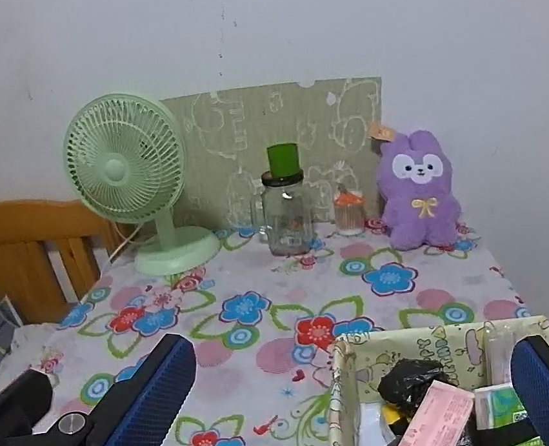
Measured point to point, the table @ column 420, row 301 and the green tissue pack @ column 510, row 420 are 0.297 meters apart.
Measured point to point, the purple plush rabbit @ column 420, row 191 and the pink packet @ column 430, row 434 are 0.464 meters apart.
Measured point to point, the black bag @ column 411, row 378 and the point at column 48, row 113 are 0.904 meters apart.
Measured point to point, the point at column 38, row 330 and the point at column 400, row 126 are 0.859 meters apart.
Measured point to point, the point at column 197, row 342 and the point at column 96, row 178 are 0.297 meters apart.
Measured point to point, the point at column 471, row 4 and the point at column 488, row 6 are 0.036 meters apart.
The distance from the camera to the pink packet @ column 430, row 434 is 0.242 meters.
